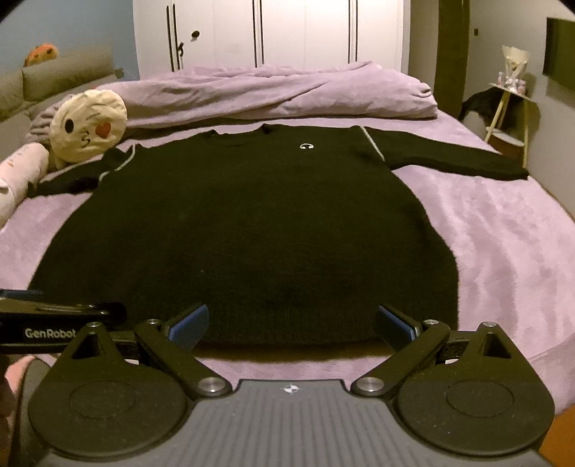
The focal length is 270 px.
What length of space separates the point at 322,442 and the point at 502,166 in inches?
27.87

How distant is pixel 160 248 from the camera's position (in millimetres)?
297

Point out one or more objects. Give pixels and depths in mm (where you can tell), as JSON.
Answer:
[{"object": "black knit sweater", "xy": [252, 230], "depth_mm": 312}, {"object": "bunched purple duvet", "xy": [273, 93], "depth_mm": 768}, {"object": "small side table", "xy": [511, 96]}]

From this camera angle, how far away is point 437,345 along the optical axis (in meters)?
0.074

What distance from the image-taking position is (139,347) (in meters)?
0.078

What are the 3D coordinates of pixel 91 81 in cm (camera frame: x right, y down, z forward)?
(-134.5, -110.1, 118.3)

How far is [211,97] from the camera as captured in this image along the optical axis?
2.449 feet

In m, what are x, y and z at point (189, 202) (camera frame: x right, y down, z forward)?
(-0.146, -0.060, 0.368)

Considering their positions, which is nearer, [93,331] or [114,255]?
[93,331]

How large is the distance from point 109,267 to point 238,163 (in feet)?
0.999

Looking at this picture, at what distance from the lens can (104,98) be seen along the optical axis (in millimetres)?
632

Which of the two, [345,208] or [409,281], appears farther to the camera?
[345,208]

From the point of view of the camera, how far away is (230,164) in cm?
48.4

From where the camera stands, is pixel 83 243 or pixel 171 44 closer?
pixel 83 243

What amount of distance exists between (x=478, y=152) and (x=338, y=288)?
0.595 m

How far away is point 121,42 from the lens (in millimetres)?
1496

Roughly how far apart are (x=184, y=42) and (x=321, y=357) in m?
2.642

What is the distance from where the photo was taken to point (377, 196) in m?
0.362
